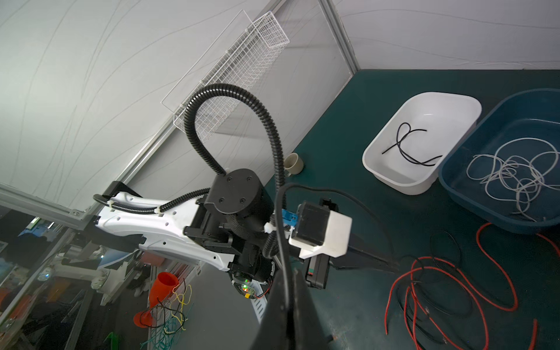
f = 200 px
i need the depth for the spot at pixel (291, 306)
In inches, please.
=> 2.8
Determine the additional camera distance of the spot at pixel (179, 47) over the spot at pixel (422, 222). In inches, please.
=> 5.5
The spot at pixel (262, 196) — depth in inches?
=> 9.5
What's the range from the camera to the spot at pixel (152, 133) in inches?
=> 23.3
